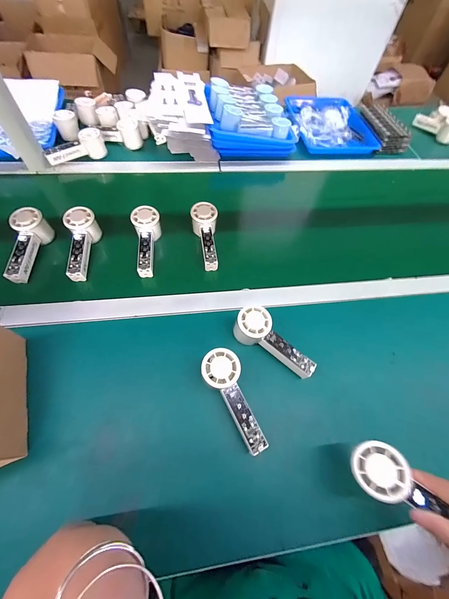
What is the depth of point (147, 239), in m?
0.490
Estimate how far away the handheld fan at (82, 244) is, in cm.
50.0
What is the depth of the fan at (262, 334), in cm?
41.2
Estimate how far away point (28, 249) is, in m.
0.459
